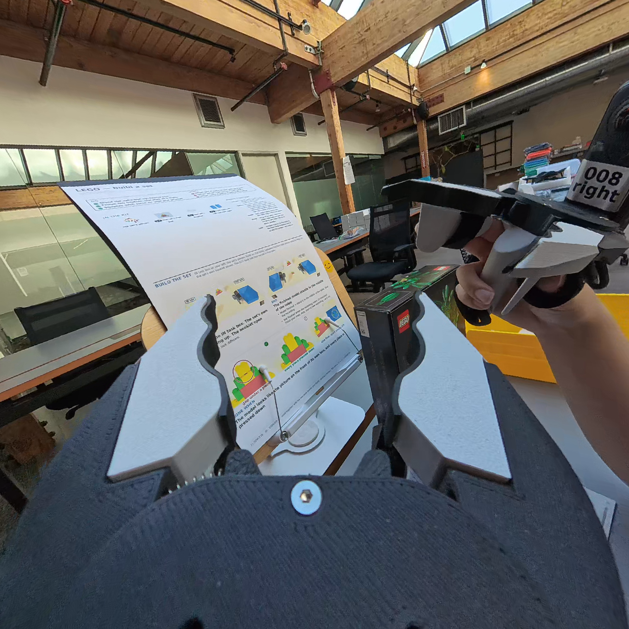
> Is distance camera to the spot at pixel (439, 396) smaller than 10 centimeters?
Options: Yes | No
Yes
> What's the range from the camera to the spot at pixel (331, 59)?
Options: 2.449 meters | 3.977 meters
3.977 meters
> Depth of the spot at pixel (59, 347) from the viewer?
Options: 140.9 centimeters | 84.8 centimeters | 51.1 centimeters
140.9 centimeters
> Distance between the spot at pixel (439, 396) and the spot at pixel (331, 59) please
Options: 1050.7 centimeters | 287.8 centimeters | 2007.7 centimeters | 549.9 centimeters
549.9 centimeters
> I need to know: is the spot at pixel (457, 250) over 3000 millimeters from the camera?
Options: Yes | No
Yes
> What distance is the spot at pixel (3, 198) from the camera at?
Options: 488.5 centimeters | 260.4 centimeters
260.4 centimeters
